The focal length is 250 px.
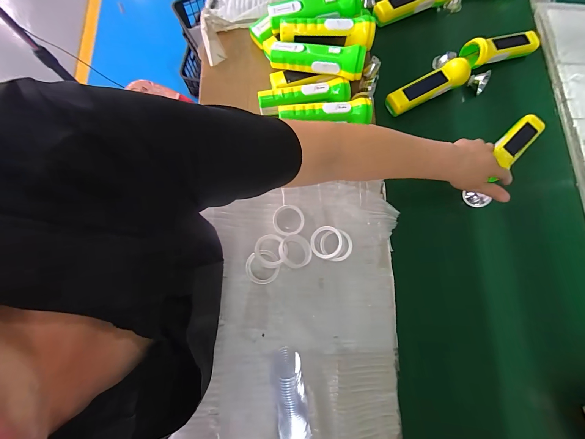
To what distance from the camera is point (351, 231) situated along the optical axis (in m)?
0.427

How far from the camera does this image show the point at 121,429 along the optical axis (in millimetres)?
177

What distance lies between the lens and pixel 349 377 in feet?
1.242

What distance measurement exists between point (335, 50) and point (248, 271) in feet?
1.277

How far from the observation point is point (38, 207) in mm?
133

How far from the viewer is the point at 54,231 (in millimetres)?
140

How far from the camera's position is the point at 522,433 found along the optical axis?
1.541 ft

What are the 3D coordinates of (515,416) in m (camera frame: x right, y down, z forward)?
(0.449, 0.397, 0.498)

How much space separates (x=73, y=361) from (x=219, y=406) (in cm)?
26.5

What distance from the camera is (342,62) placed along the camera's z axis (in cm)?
40.4

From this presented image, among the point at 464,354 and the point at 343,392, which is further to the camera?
the point at 464,354

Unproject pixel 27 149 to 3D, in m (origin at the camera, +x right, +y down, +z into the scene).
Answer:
(-0.138, -0.037, 0.129)

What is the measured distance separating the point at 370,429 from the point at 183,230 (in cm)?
39.9

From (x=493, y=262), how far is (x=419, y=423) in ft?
1.535

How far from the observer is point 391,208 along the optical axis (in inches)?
17.08

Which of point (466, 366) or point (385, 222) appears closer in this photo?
point (385, 222)

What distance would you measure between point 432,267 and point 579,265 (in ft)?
1.027

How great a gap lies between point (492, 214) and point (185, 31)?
51.58 inches

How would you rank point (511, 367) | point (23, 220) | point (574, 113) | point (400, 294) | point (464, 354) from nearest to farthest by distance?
point (23, 220) < point (574, 113) < point (511, 367) < point (464, 354) < point (400, 294)

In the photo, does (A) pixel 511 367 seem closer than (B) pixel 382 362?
No

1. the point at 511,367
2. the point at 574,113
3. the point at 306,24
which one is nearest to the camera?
the point at 306,24

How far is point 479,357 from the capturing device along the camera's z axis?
0.609 metres

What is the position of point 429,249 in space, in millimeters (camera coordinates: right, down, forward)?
(450, 99, 808)
